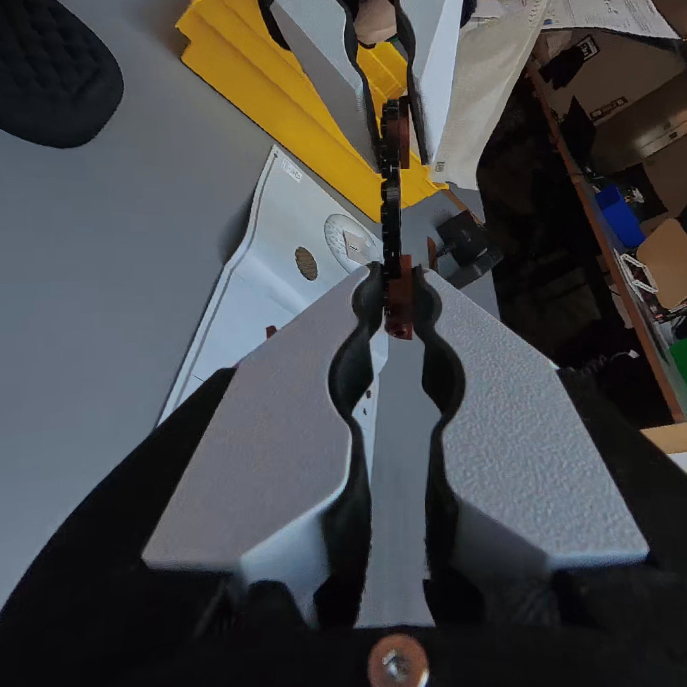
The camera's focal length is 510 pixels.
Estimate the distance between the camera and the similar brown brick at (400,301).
0.139 metres
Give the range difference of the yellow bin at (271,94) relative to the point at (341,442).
0.406 metres
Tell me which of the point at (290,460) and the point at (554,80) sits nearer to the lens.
the point at (290,460)
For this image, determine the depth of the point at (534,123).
2.727 metres
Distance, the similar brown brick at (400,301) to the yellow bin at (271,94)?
0.425 metres
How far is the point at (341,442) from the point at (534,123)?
3.145 metres
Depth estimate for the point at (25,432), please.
0.274 metres
